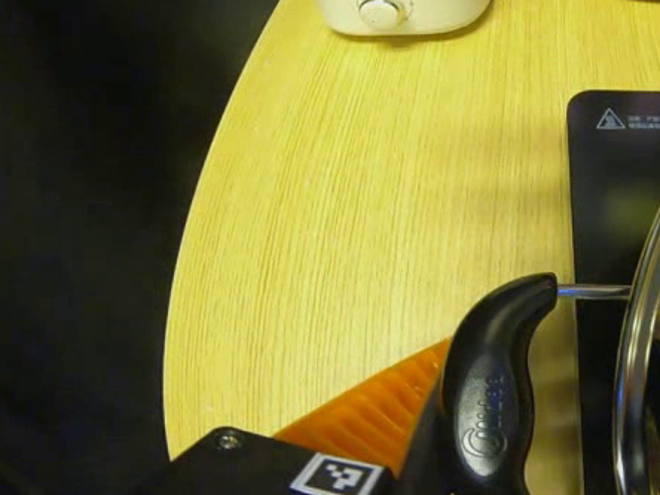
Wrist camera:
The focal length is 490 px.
- For this image, is pixel 632,9 less than 0.1 m away from the camera?
- No.
- Distance between pixel 247,302 and pixel 504,379 please
- 0.175 m.
- pixel 247,302 vs pixel 599,104, which is further away
- Pixel 247,302.
- distance camera pixel 477,231
- 0.225 m.
- How far back from the lens is pixel 504,379?
- 0.109 m.
- From where this photo was taken, how far away is pixel 532,103?
- 0.234 m.
